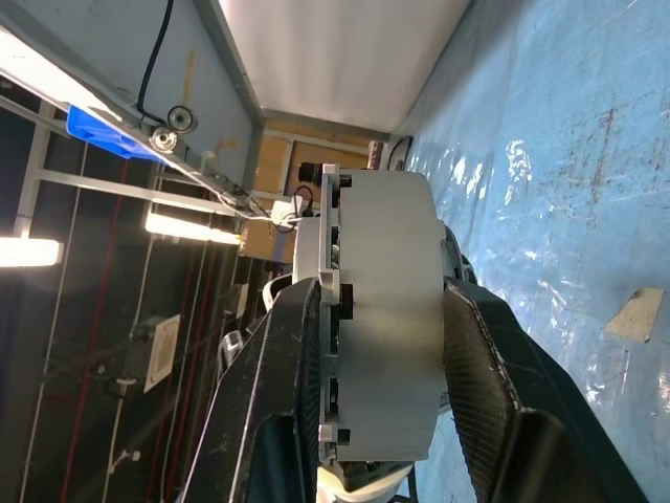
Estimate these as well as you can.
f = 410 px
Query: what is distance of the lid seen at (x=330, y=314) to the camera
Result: 93 millimetres
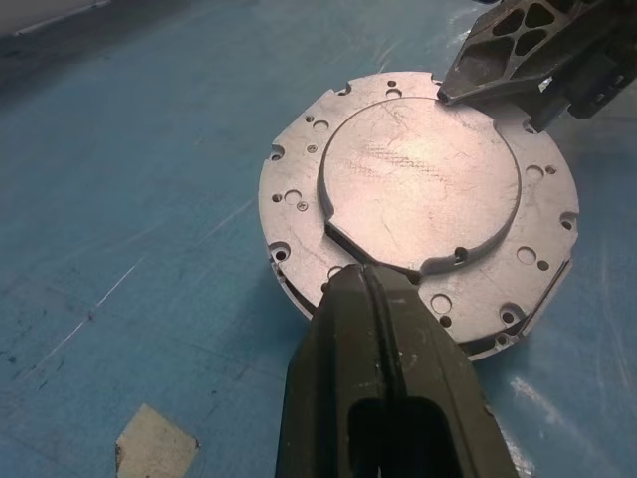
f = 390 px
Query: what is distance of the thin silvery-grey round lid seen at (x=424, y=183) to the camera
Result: 115 millimetres
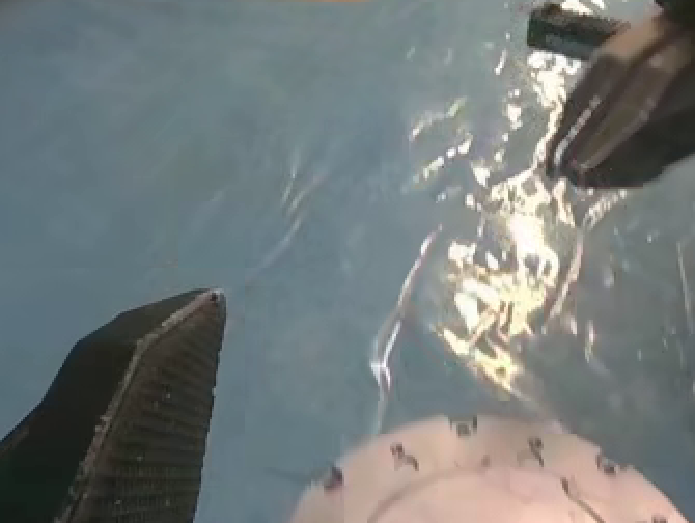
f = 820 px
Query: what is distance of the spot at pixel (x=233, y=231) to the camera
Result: 341 millimetres
